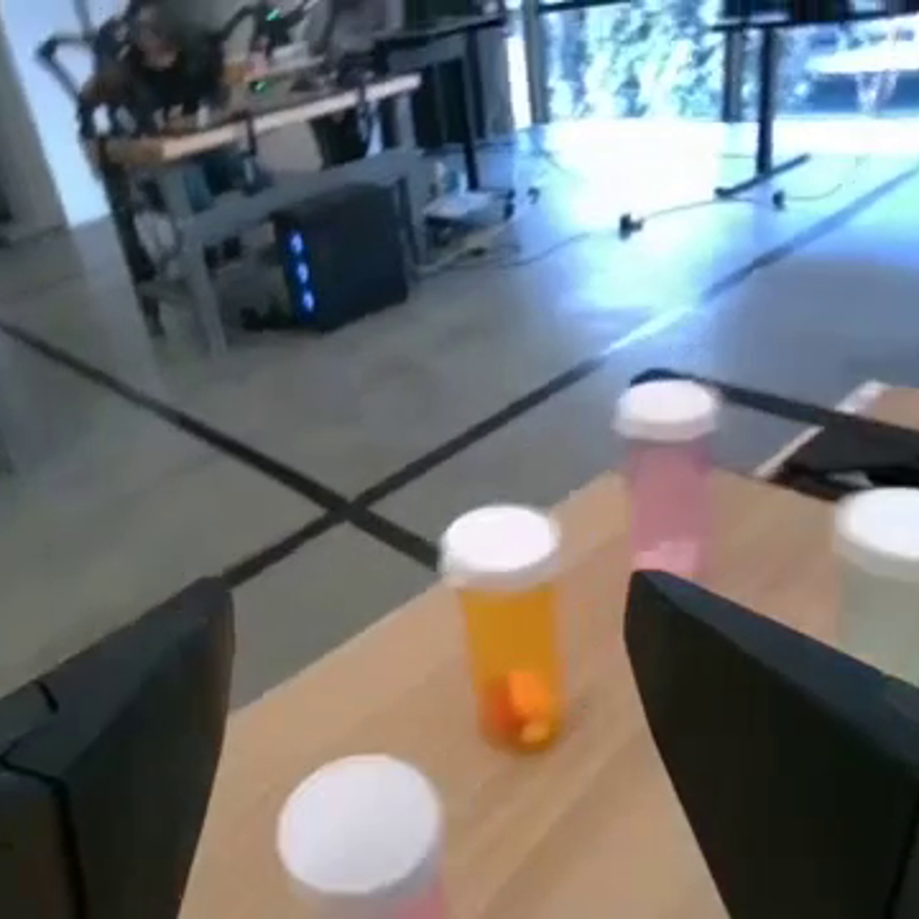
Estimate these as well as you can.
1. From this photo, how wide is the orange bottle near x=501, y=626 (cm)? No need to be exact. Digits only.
2
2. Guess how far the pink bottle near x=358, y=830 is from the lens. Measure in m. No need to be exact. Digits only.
0.13
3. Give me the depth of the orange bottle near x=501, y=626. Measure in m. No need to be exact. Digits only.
0.19
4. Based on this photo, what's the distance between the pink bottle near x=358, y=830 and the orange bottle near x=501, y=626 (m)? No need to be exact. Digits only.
0.08
